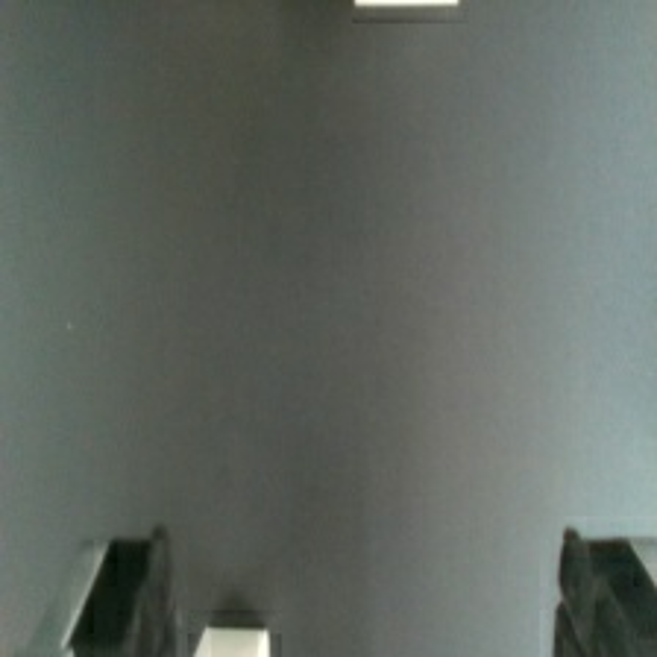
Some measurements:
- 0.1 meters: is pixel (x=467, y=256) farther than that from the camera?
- yep
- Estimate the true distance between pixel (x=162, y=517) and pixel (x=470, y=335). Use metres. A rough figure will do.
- Just about 0.10 meters.
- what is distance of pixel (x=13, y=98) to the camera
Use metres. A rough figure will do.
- 0.14 meters.
